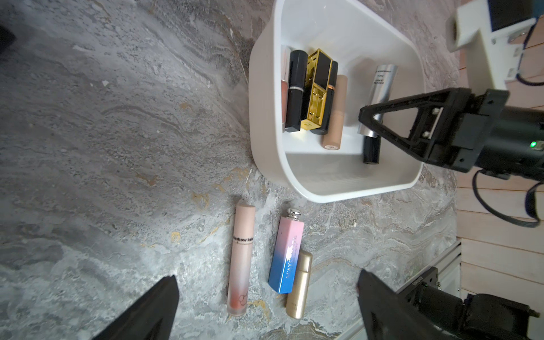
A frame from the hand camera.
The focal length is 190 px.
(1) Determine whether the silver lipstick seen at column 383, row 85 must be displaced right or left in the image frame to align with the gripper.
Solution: left
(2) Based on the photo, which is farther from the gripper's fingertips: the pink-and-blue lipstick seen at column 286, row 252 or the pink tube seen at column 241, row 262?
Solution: pink-and-blue lipstick
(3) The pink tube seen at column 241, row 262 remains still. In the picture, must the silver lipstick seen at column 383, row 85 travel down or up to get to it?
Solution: down
